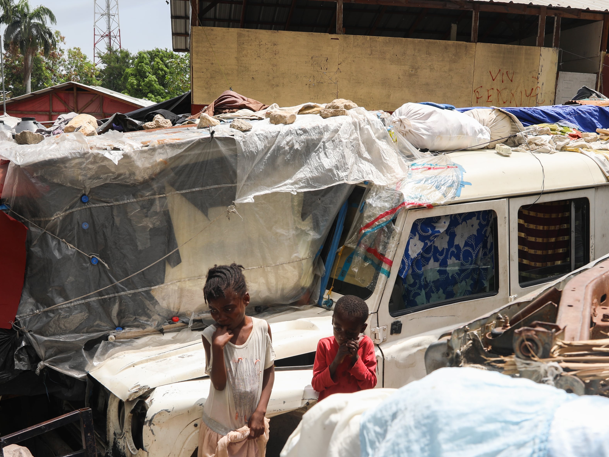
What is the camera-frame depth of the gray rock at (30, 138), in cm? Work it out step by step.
Opposite edges: (14, 137), (44, 137)
Actual size across the line of sight ≈ 17.5 cm
Size in the image = 44 − 14 = 30 px
Focal length ≈ 630 px
Depth = focal length × actual size ÷ size in the image = 630 × 17.5 ÷ 30 = 367.5 cm
